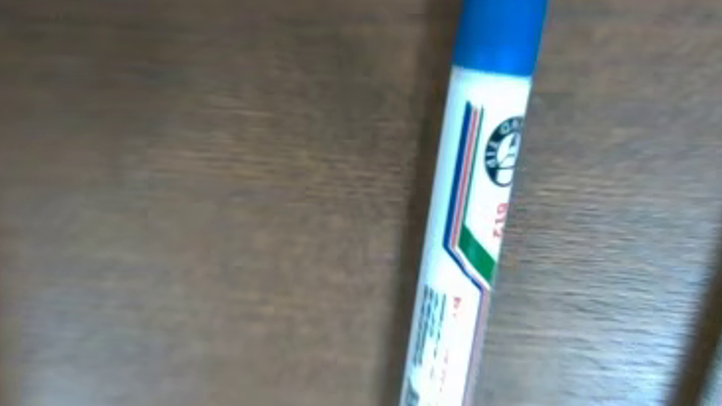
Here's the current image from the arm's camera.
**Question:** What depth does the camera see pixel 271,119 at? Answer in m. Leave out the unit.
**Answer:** 0.139

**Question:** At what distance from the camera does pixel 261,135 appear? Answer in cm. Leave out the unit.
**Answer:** 14.0

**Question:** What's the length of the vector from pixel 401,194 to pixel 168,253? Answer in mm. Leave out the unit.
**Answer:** 57

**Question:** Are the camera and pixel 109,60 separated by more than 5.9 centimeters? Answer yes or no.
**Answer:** Yes

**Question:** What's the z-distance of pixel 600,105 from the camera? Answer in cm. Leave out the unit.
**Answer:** 12.7

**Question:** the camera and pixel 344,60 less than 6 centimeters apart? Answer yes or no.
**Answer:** No

